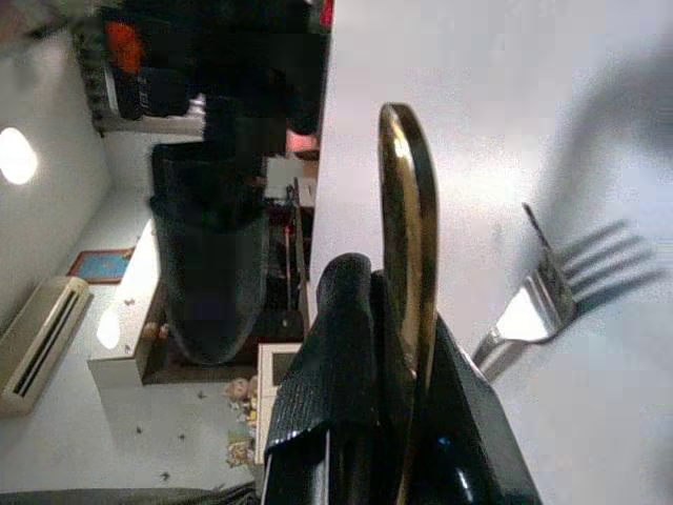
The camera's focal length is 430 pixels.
**camera to pixel (627, 293) distance pls
Answer in inches. Reply in plain English.**
I'd estimate 4.6 inches.

**What's the spatial distance between pixel (595, 166) and pixel (208, 235)? Answer in inches. Reply in plain English.**
I'd say 4.7 inches.

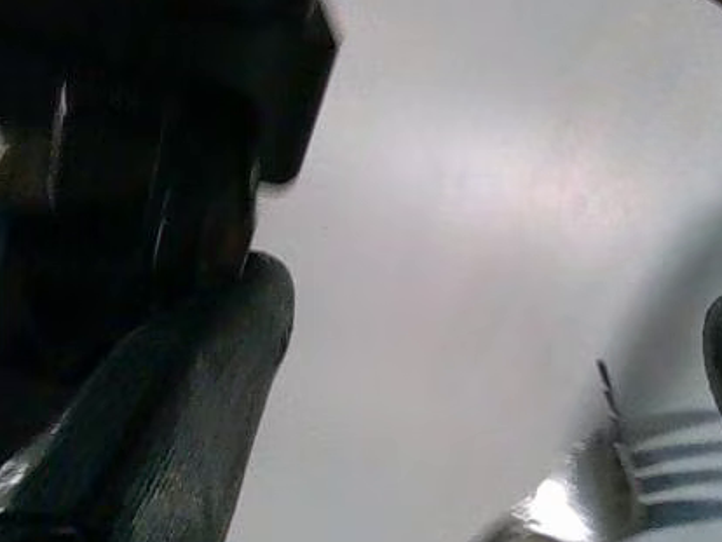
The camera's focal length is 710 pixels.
**camera to pixel (100, 155) distance pls
Answer in inches. Reply in plain English.**
I'd estimate 3.8 inches.

**What's the spatial distance between pixel (550, 216) and pixel (220, 415)? Answer in inches. Reply in plain English.**
I'd say 5.9 inches.

